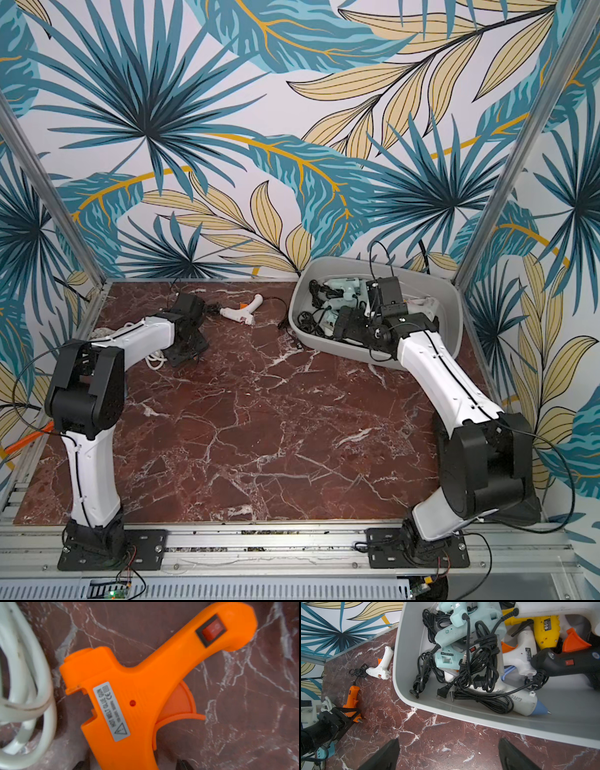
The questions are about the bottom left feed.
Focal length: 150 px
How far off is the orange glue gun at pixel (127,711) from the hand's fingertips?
The distance separating the orange glue gun at pixel (127,711) from the fingertips is 41 mm.
